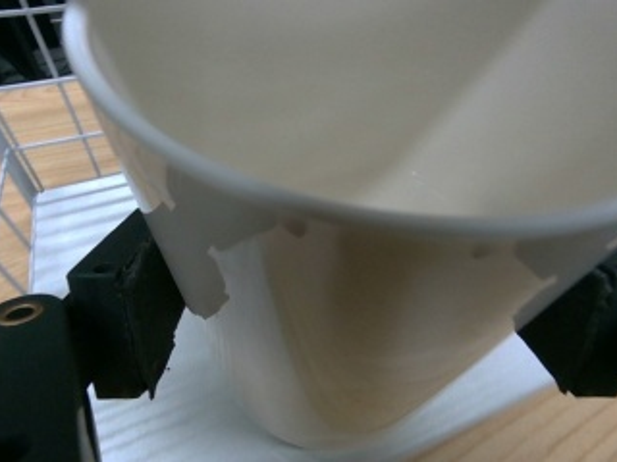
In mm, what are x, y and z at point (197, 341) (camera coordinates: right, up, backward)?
(-36, -36, -136)

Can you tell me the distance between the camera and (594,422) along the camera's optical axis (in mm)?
134

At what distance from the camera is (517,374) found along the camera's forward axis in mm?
136

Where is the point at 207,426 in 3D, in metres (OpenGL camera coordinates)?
(-0.029, -0.056, -0.119)

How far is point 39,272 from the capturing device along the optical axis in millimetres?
157

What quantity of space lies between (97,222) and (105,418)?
82mm

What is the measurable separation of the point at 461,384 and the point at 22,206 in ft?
0.67

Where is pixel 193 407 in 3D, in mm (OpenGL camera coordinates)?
(-34, -52, -123)

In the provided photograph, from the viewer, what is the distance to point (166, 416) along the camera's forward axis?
0.12 m

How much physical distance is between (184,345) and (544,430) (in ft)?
0.39

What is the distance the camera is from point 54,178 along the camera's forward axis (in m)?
0.21

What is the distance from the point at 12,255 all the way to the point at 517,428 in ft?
0.67

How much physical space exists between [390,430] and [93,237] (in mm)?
130

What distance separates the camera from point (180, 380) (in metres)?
0.13

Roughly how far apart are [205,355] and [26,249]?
0.343 ft

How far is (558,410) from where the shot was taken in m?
0.14

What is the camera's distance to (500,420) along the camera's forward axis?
0.439 ft

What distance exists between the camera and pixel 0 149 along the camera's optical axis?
166mm
